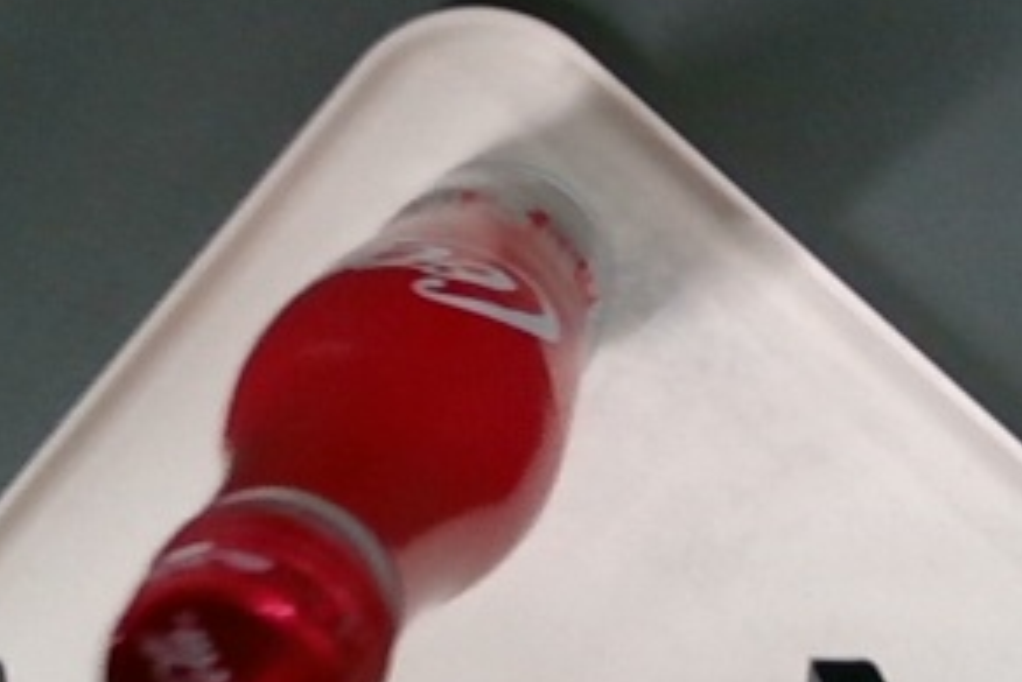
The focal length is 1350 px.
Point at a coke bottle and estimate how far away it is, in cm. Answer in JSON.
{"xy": [404, 396], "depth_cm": 18.8}
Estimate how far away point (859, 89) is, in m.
0.29
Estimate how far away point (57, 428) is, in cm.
33.4
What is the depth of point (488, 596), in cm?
32.4
